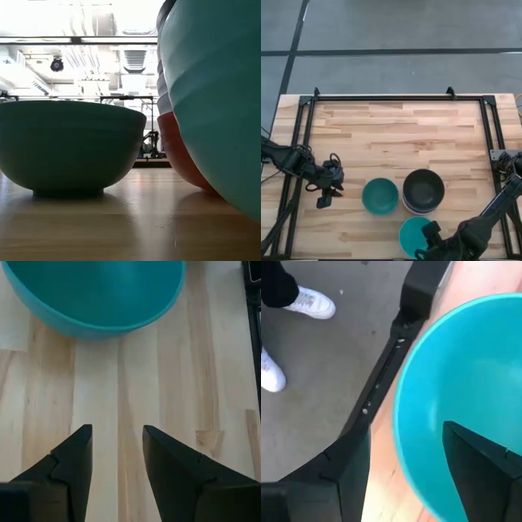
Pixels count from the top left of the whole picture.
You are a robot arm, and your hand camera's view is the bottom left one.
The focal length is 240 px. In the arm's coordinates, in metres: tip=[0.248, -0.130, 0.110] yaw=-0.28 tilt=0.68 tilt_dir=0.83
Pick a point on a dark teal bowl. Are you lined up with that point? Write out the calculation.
Dark teal bowl: at (95, 293)
Spot straight below the gripper: (67, 443)
Offset right in the image ~ 0.020 m
Offset up in the image ~ 0.147 m
Image right, in the arm's axes = (cos(yaw), sin(yaw)) = (cos(-0.28), sin(-0.28)) = (0.961, -0.276)
Image up, in the arm's axes = (-sin(yaw), cos(yaw)) = (0.276, 0.961)
Move = offset right * image right + offset up * image up = 0.020 * (0.961, -0.276) + 0.147 * (0.276, 0.961) = (0.060, 0.136) m
Target = tip + move = (0.248, -0.130) + (0.060, 0.136) = (0.308, 0.006) m
Distance to move = sqrt(0.060**2 + 0.136**2) = 0.149 m
Lined up (within 0.02 m)? 0.149 >= 0.02, so no
